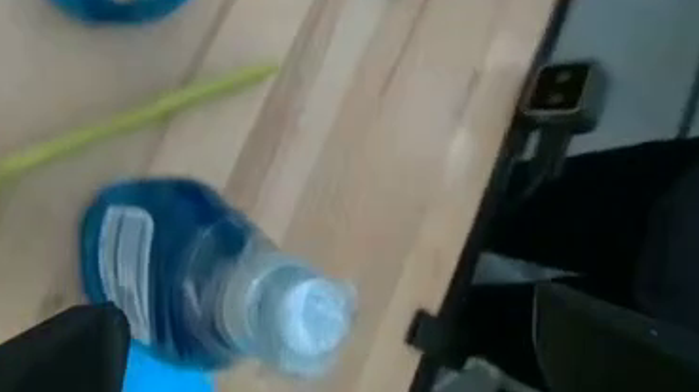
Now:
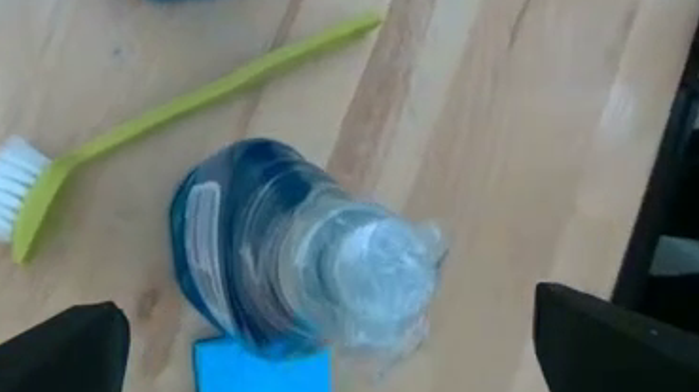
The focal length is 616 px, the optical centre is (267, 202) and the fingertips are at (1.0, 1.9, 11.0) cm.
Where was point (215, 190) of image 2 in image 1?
[145, 220]
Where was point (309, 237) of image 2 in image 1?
[253, 287]
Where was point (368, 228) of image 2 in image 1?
[304, 285]
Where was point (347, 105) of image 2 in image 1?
[245, 137]
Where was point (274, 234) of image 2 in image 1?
[218, 277]
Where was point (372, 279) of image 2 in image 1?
[305, 324]
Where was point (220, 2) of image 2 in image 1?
[141, 35]
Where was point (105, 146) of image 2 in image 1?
[26, 163]
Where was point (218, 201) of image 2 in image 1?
[150, 232]
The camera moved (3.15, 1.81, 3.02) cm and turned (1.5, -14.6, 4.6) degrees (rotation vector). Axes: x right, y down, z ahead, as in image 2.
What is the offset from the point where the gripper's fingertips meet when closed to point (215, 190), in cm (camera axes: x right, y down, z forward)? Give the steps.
Match in image 1: (145, 220)
Lens distortion: small
Without the rotation = (145, 220) rotated by (-1.5, 14.6, -4.6) degrees = (306, 239)
Disparity in x = 306 - 215 = 91 px
Pixels from centre = 306 - 267 = 39 px
Depth = (focal length * move right - pixels from centre * move ahead) / disparity = (616 * 3.15 - 39 * 3.02) / 91 = (1940.4 - 117.78) / 91 = 1822.62 / 91 = 20.0 cm
Right of the camera = (x - centre x) * depth / focal length = (215 - 267) * 20.0 / 616 = -1.7 cm
Down from the camera = (y - centre y) * depth / focal length = (190 - 202) * 20.0 / 616 = -0.4 cm
From the fingertips = (right, down, depth) - fingertips = (-1.7, -0.4, 20.0) - (1.0, 1.9, 11.0) = (-2.7, -2.3, 9.0) cm
Would closing now pinch that exact spot? no
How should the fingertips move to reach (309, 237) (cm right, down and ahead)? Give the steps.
Match in image 1: (253, 287)
Lens distortion: small
Without the rotation = (253, 287) rotated by (-1.5, 14.6, -4.6) degrees = (421, 301)
Disparity in x = 421 - 309 = 112 px
Pixels from centre = 421 - 267 = 154 px
Depth = (focal length * move right - pixels from centre * move ahead) / disparity = (616 * 3.15 - 154 * 3.02) / 112 = (1940.4 - 465.08) / 112 = 1475.32 / 112 = 13.2 cm
Right of the camera = (x - centre x) * depth / focal length = (309 - 267) * 13.2 / 616 = 0.9 cm
Down from the camera = (y - centre y) * depth / focal length = (237 - 202) * 13.2 / 616 = 0.8 cm
From the fingertips = (right, down, depth) - fingertips = (0.9, 0.8, 13.2) - (1.0, 1.9, 11.0) = (-0.1, -1.1, 2.2) cm
Would closing now pinch that exact spot? no
